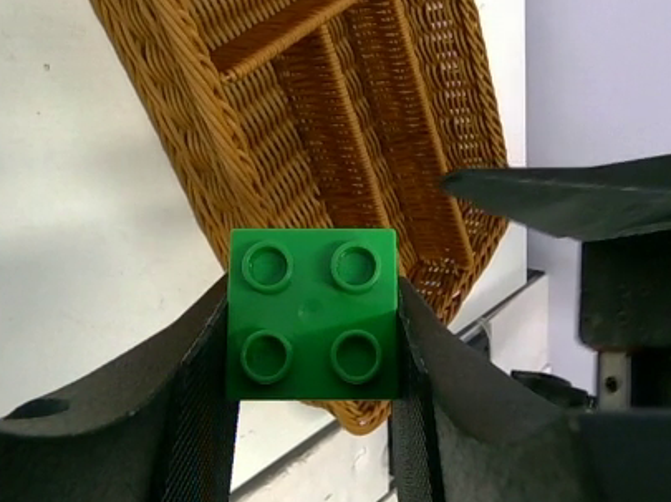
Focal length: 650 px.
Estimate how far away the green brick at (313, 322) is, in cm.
12.1
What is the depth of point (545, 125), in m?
0.815
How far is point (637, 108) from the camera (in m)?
0.748
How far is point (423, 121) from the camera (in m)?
0.489
